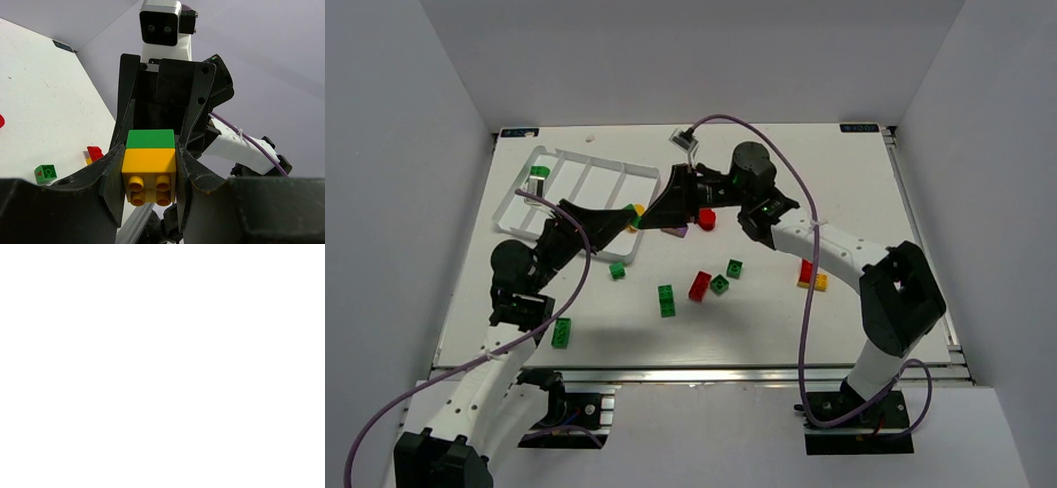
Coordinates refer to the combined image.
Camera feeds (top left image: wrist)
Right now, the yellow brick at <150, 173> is 36mm from the gripper tips.
